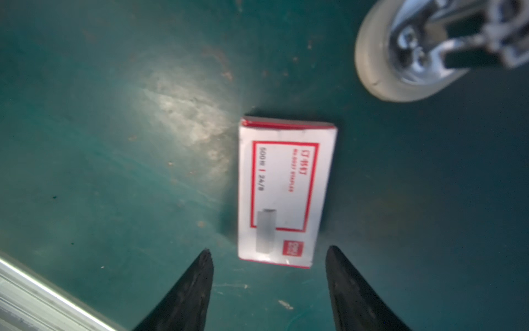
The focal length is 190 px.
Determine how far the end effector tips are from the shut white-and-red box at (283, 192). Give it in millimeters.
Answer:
37
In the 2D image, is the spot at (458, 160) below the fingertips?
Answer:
no
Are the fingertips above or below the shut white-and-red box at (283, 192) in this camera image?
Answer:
below
